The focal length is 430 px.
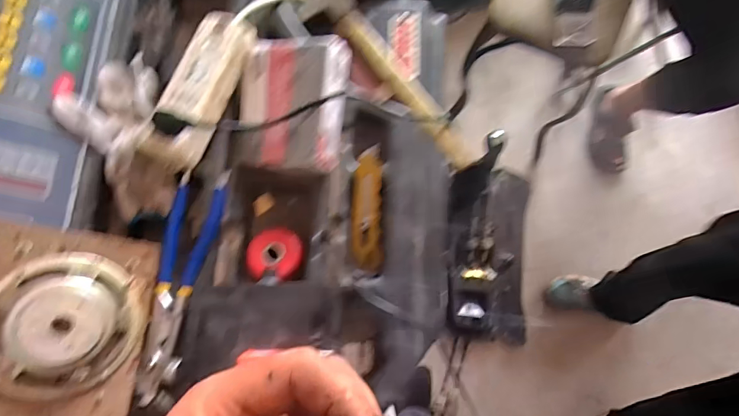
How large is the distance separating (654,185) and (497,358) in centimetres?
67.3

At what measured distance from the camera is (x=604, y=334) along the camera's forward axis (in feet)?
3.924

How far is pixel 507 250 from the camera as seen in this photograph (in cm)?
127.7

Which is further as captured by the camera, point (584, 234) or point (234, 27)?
point (584, 234)

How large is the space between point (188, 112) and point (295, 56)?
0.418ft

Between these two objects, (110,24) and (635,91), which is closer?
(110,24)

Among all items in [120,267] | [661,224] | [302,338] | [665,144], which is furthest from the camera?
[665,144]

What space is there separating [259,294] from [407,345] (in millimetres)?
184

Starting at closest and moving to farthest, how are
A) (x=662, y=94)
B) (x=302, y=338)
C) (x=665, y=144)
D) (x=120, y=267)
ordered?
(x=302, y=338), (x=120, y=267), (x=662, y=94), (x=665, y=144)

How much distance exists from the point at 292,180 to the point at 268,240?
0.248ft

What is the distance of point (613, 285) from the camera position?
1.049 metres

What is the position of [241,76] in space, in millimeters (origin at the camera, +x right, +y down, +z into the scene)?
(-146, -151, 487)

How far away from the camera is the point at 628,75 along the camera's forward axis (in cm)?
128.0

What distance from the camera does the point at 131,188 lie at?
1.486ft

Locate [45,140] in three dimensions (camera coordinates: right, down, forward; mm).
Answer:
(-324, -67, 425)

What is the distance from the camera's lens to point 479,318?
3.971ft

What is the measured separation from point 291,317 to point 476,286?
0.938 meters

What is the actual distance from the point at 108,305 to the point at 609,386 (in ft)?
4.229

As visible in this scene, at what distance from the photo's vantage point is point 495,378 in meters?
1.215

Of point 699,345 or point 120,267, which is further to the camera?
point 699,345

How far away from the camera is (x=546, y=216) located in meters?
1.258

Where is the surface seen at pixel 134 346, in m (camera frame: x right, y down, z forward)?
(-0.230, 0.136, 0.417)

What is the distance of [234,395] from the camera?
16.3 cm
